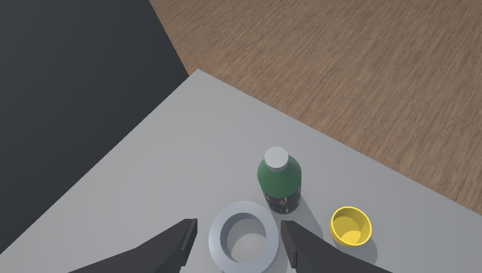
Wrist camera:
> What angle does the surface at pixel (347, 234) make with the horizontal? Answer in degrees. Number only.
0
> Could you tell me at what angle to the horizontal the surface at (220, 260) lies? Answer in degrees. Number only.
0
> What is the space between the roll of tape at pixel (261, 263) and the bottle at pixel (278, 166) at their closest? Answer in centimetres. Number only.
1.2
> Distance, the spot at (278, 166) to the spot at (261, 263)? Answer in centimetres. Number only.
16.9
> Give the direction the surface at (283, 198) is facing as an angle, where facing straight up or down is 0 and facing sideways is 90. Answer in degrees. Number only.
90
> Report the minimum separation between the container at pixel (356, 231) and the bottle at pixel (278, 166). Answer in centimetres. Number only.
5.7
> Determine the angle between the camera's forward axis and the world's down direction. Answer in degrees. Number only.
33
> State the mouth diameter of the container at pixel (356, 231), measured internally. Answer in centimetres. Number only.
5.2
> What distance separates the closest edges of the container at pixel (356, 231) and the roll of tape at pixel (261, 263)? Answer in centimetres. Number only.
8.2
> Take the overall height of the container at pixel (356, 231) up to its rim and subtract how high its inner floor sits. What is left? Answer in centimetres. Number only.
4.8
